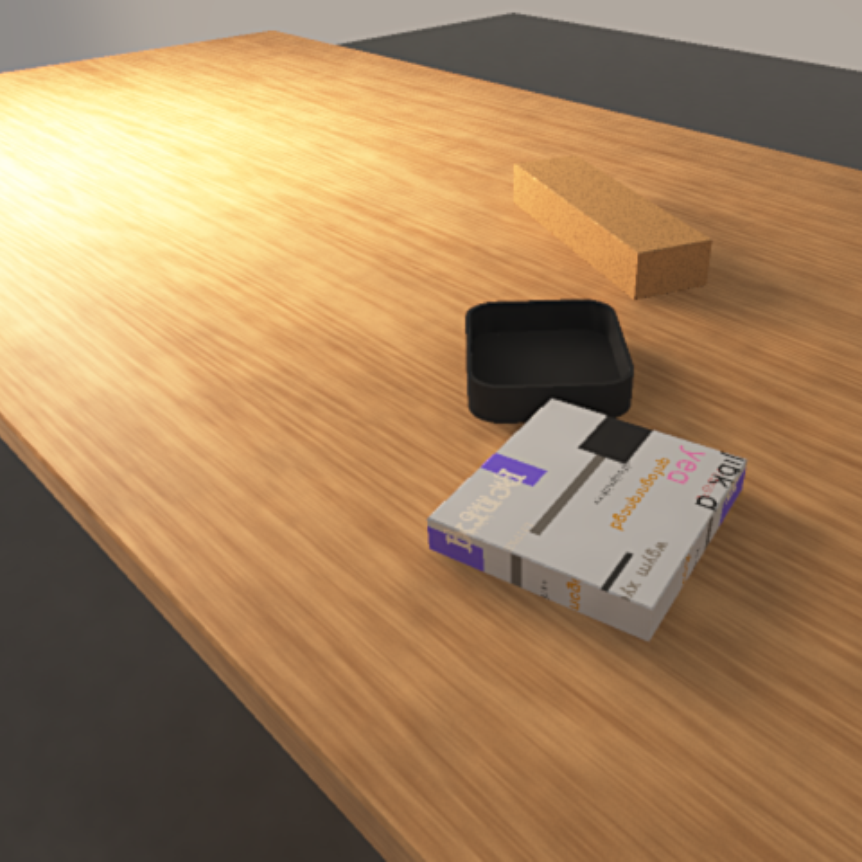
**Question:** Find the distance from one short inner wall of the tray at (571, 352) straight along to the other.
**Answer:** Roughly 4.4 inches.

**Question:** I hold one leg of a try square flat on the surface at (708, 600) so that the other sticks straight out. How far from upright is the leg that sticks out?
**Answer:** Roughly 0°.

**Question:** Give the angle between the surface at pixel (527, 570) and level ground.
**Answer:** Roughly 89°.

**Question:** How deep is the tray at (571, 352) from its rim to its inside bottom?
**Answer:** Roughly 0.9 inches.

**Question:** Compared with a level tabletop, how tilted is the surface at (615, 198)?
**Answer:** Roughly 0°.

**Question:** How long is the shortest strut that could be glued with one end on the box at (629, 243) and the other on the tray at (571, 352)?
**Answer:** Roughly 2.5 inches.

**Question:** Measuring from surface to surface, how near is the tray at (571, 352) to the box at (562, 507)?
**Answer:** Roughly 0.2 inches.

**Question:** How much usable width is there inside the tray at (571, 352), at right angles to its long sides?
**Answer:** Roughly 3.9 inches.

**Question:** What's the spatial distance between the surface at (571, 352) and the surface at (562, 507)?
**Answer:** Roughly 7.6 inches.

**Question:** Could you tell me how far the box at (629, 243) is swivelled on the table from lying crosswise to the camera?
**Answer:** Roughly 71°.

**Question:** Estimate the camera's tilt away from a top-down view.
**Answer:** Roughly 56°.

